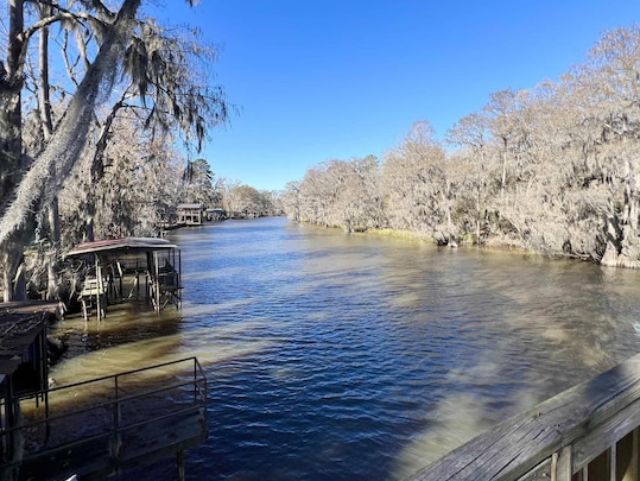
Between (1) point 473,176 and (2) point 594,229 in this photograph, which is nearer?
(2) point 594,229

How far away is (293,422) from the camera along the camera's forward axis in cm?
819

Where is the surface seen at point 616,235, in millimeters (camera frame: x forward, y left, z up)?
(24130, -16283, 285)

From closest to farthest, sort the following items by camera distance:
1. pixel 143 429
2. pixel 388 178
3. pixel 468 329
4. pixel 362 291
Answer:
pixel 143 429
pixel 468 329
pixel 362 291
pixel 388 178

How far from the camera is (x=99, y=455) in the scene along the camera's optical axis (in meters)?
5.83

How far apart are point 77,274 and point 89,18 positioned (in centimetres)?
1078

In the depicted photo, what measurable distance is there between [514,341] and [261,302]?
32.0 feet

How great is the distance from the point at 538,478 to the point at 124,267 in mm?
25929

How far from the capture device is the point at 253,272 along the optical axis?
84.5 ft

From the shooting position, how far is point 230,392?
947 cm

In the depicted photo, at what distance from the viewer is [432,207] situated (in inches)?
1520

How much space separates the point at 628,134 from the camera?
75.2 ft

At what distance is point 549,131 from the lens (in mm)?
27521

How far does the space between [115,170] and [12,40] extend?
49.0 ft

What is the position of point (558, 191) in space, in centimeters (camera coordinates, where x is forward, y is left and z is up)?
(2589, -1418, 292)

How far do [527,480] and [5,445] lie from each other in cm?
799

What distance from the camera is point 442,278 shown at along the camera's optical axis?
73.3 feet

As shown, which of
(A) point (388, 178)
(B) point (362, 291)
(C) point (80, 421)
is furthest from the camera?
(A) point (388, 178)

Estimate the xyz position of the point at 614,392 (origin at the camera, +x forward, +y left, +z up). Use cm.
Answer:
(156, -103, -53)

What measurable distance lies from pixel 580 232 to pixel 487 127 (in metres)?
13.4

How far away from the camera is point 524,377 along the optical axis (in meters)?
10.2

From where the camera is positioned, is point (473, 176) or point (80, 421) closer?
point (80, 421)

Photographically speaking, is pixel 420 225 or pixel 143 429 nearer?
pixel 143 429
